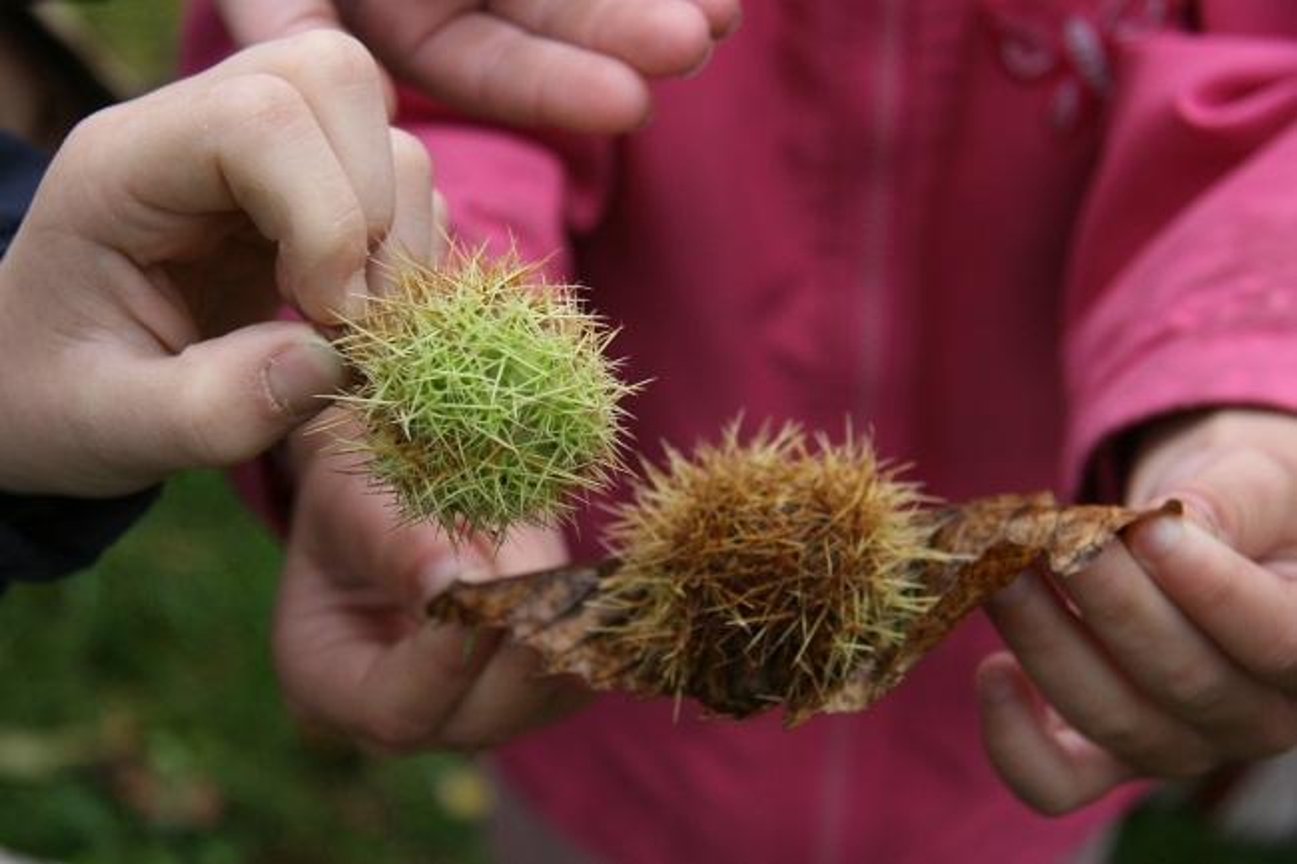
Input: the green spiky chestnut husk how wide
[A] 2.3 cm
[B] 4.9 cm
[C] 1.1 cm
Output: B
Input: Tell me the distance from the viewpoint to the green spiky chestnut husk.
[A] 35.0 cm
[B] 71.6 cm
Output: A
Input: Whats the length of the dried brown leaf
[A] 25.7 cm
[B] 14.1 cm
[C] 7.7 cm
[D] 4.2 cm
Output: B
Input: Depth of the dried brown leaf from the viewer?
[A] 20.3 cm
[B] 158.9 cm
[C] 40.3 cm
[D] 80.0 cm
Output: C
